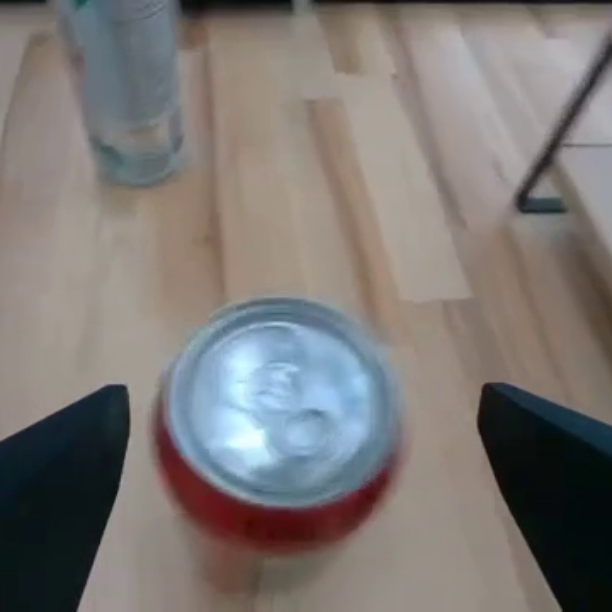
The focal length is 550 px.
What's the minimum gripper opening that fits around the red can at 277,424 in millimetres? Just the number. 59
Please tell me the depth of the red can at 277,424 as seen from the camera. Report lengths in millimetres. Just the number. 127
